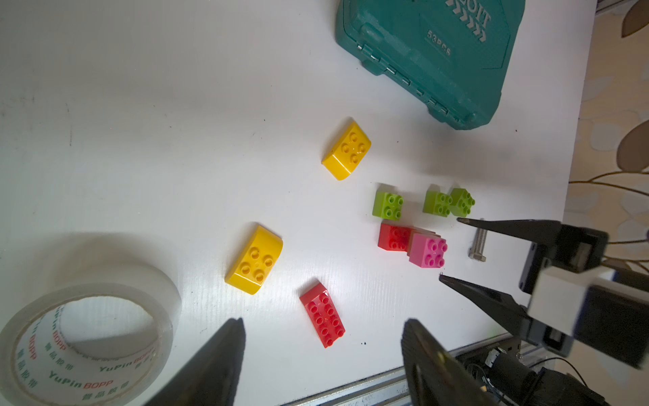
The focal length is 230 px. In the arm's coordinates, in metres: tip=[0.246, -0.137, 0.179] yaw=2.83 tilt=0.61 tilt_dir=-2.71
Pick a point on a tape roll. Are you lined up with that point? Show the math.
Tape roll: pixel (69, 365)
Where the gripper would land if lowered vertically: (257, 247)
Error right in the picture ≈ -0.144 m
Error up in the picture ≈ -0.074 m
Picture right, in the arm's axes = (cos(yaw), sin(yaw)) = (cos(2.83), sin(2.83)) = (-0.952, 0.307)
Picture up, in the arm's axes = (-sin(yaw), cos(yaw)) = (-0.307, -0.952)
Move = error right × picture right + error up × picture up = -0.144 × (-0.952, 0.307) + (-0.074) × (-0.307, -0.952) = (0.160, 0.026) m
Goal = tip + move = (0.246, -0.137) + (0.160, 0.026) = (0.406, -0.111) m
Distance to move = √(0.160² + 0.026²) = 0.162 m
Lined up (within 0.02 m)? 0.162 ≥ 0.02, so no
